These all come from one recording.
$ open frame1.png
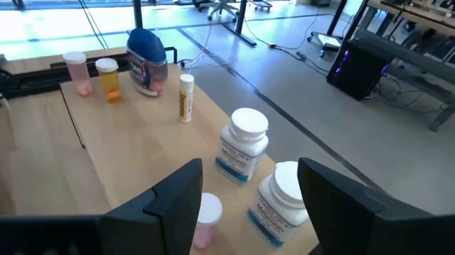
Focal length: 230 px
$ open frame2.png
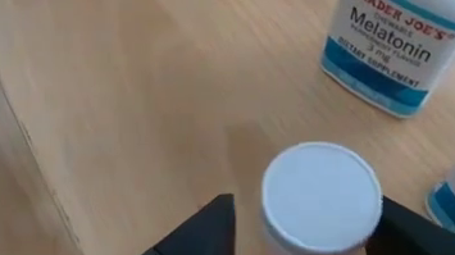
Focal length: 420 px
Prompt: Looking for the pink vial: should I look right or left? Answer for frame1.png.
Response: Left.

